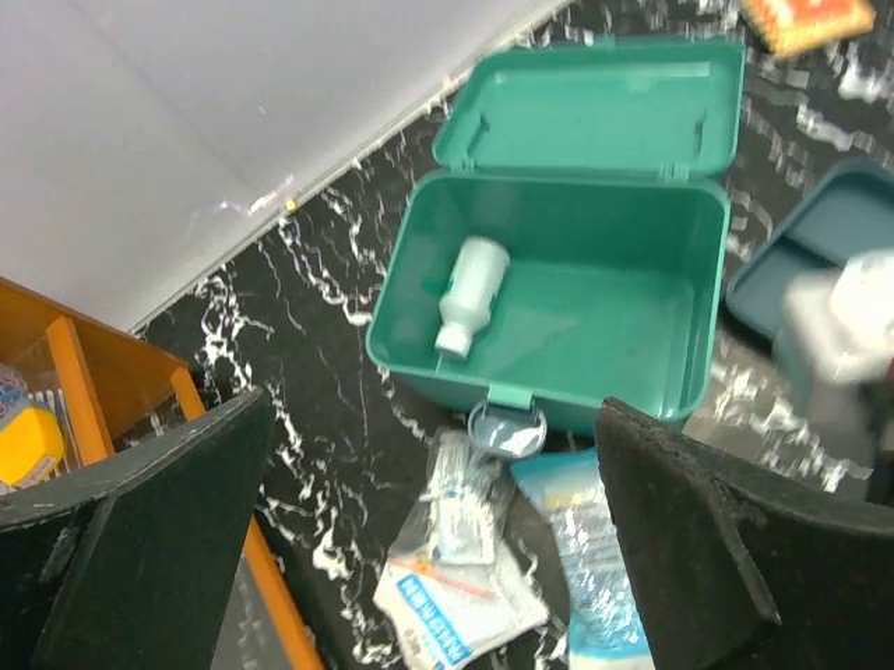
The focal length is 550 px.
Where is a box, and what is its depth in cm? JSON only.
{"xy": [581, 154], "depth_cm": 42.5}
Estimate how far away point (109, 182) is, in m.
0.52
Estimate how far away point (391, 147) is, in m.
0.60
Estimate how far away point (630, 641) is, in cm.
34.7
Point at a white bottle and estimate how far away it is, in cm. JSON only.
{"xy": [477, 278], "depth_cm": 45.8}
